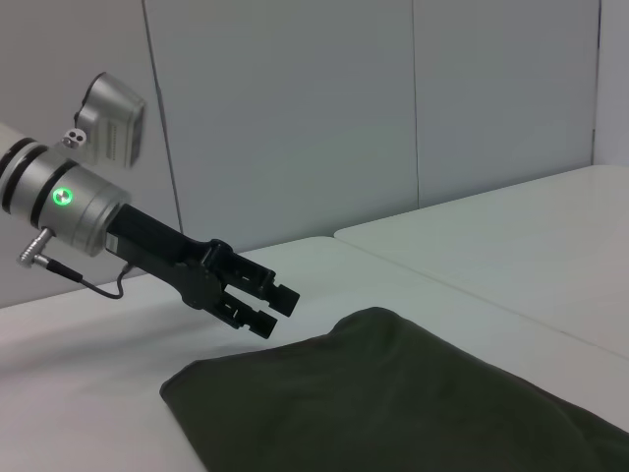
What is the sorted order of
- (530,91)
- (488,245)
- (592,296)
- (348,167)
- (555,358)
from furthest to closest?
(530,91)
(348,167)
(488,245)
(592,296)
(555,358)

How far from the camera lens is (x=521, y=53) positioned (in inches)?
39.41

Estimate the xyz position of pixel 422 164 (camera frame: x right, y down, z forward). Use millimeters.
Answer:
(165, -118, 964)

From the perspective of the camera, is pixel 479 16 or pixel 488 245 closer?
pixel 488 245

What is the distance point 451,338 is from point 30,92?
0.527 m

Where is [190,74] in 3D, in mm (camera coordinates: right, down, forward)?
(-163, -205, 751)

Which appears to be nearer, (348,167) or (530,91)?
(348,167)

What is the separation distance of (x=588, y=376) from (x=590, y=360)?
0.026 m

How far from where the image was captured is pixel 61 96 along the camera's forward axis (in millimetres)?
688

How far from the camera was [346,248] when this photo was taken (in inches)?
31.76

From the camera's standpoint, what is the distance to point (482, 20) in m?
0.948

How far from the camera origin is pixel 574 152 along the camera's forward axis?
1120 mm

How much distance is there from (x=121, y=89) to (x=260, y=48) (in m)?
0.321

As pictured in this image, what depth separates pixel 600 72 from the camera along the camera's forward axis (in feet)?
3.553

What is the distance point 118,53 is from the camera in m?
0.706

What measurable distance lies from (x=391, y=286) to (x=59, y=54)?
455 millimetres

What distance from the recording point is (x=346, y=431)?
395mm

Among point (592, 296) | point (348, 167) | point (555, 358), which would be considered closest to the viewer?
point (555, 358)

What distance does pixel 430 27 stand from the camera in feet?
2.972

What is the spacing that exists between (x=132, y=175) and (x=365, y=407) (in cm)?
46.5

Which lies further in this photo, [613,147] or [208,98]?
[613,147]

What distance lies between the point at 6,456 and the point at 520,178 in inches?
35.92

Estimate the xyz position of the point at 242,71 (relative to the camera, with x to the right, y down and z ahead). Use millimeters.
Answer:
(-102, -218, 782)
